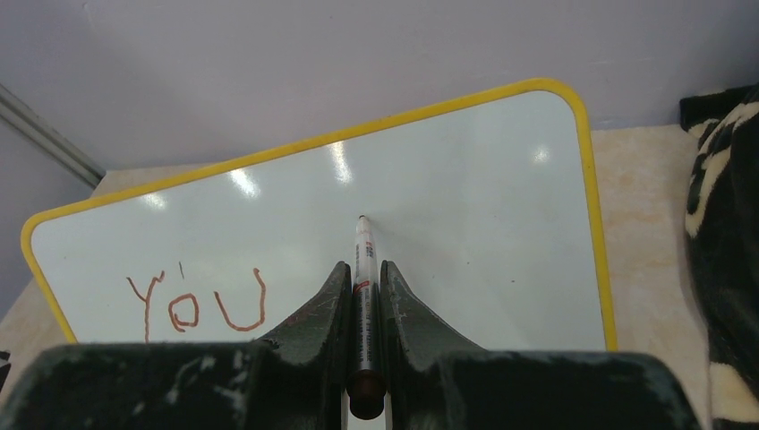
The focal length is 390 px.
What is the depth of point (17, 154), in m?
0.62
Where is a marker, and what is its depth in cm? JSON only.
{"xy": [364, 384], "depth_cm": 8.6}
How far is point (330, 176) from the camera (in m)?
0.21
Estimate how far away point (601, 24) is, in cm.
39.2
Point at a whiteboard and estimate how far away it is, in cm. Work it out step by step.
Pixel: (185, 259)
Edges: (39, 283), (598, 210)
Apparent size = sqrt((598 - 39)^2 + (283 - 210)^2) = 564 px
Actual size ≈ 34.4 cm
Distance from the camera = focal length * actual size / apparent size = 390 * 34.4 / 564 = 23.8 cm
